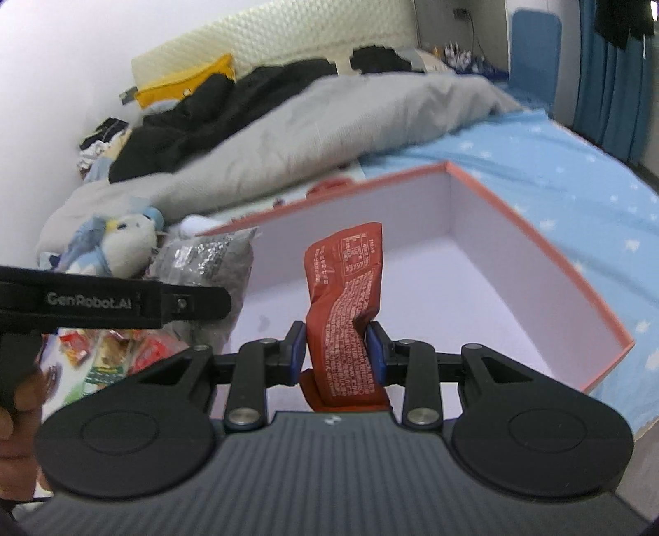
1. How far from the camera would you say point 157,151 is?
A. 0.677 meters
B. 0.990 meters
A. 0.677 meters
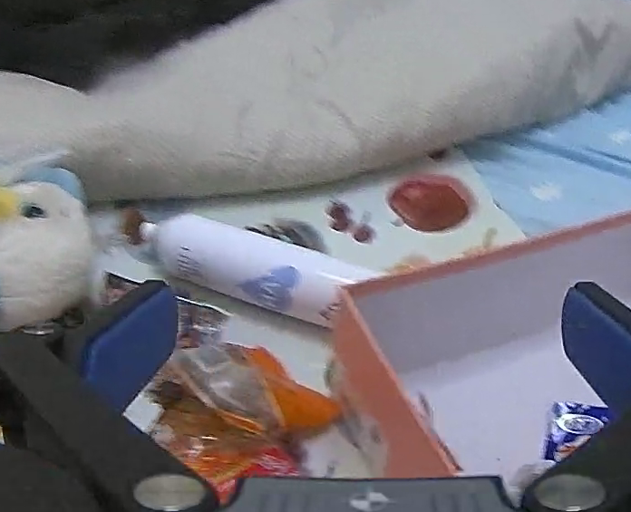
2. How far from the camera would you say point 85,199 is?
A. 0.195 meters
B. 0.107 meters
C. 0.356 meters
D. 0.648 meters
D. 0.648 meters
